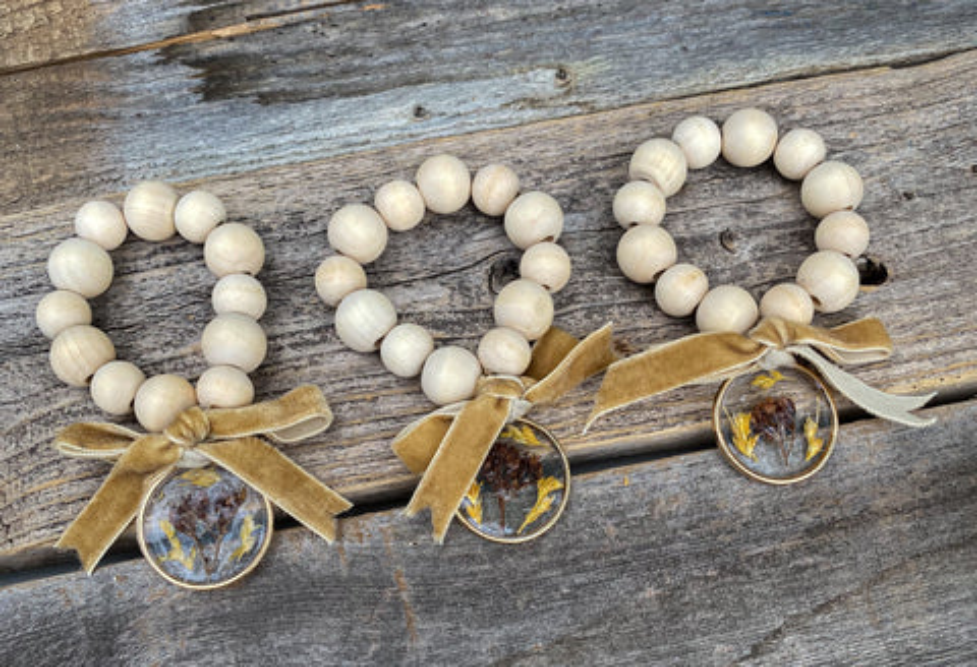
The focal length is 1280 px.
Prompt: So how long's the gold velvet ribbon located at (202, 450)? [centimeters] Roughly is fine. Say it as you would aloud.
Response: Nine centimetres.

Prompt: What does the wooden bead located at (80, 354) measure across? [centimeters] Roughly is fine. Say it as you would aloud.
Response: Two centimetres.

Prompt: Depth of the natural wood bead located at (80, 267) from the viewer? [centimeters] Roughly is fine. Say it as you would aloud.
Response: Forty centimetres.

